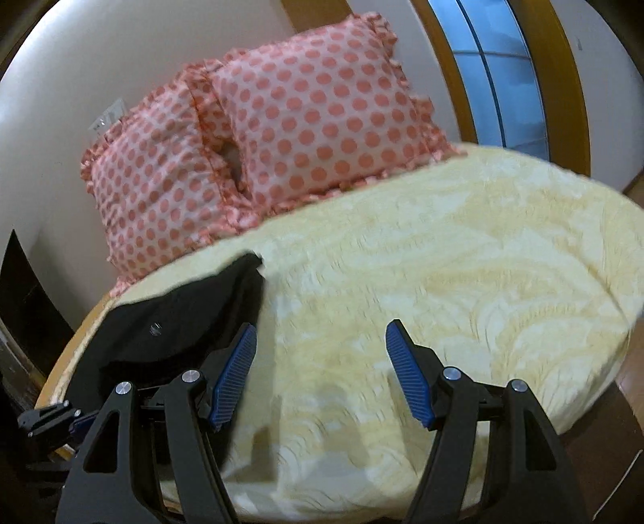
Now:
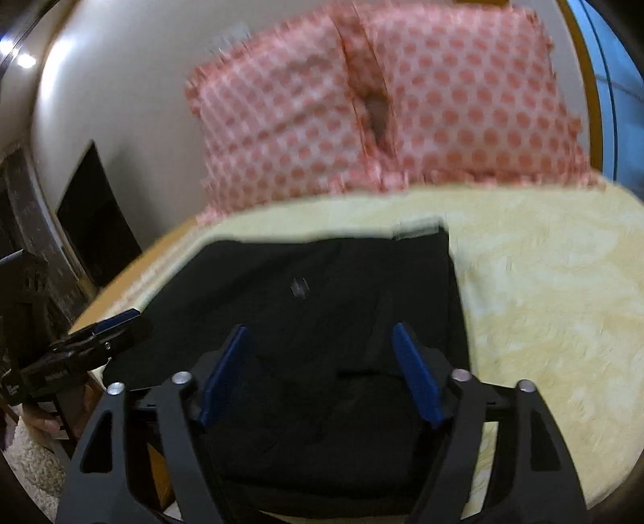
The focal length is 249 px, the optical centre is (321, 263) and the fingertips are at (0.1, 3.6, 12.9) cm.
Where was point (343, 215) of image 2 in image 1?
[207, 261]
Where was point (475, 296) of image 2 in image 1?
[283, 301]
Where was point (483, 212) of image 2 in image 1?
[317, 223]
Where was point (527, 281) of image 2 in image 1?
[337, 272]
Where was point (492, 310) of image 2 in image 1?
[292, 309]
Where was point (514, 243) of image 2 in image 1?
[334, 242]
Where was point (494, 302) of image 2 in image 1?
[294, 302]
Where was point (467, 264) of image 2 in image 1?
[280, 277]
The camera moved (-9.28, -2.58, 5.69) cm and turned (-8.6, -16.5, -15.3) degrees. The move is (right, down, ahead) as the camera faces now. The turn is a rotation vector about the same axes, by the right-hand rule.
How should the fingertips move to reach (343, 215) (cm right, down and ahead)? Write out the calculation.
Same point in image 1: (207, 261)
Lens distortion: too large to triangulate
Estimated depth: about 35.7 cm
Right of the camera: about 3.2 cm
Down from the camera: about -7.1 cm
Offset = (right, down, depth) - fingertips = (3.2, -7.1, 35.7) - (0.1, 3.6, 12.9) = (3.1, -10.7, 22.8) cm
If I closed now, would that point be between the fingertips? no
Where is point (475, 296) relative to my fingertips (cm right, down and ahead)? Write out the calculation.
Same point in image 1: (283, 301)
Lens distortion: too large to triangulate
Estimated depth: about 16.2 cm
Right of the camera: about 11.8 cm
Down from the camera: about 2.5 cm
Offset = (right, down, depth) - fingertips = (11.8, 2.5, 16.2) - (0.1, 3.6, 12.9) = (11.7, -1.1, 3.3) cm
If I closed now, would that point be between the fingertips? no
